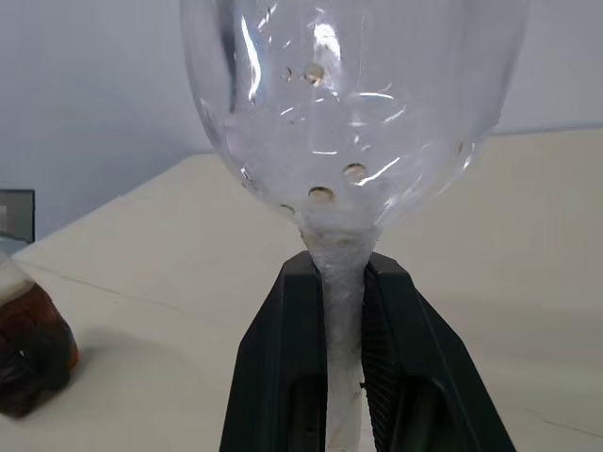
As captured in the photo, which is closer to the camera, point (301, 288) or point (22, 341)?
point (301, 288)

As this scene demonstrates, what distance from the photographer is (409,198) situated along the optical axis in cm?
7.9

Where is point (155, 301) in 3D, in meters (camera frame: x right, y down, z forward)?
(-0.135, 0.074, 0.358)

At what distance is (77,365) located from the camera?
0.999 feet

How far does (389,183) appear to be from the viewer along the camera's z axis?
7.7 centimetres

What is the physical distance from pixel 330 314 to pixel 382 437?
0.025 metres

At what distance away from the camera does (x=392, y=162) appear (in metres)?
0.077

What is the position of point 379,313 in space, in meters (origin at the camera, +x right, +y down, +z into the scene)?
(0.016, 0.017, 0.071)

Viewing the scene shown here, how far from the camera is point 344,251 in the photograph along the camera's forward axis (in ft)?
0.256

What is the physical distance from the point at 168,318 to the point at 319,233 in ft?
0.943

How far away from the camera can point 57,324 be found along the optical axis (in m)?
0.294

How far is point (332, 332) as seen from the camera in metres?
0.081

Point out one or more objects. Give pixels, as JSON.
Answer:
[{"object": "wine glass", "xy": [349, 113]}]

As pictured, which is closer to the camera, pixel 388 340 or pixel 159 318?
pixel 388 340

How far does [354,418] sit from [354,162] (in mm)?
62

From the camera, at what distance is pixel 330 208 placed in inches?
3.04

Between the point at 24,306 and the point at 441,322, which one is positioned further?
the point at 24,306

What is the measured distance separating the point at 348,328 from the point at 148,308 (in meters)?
0.315
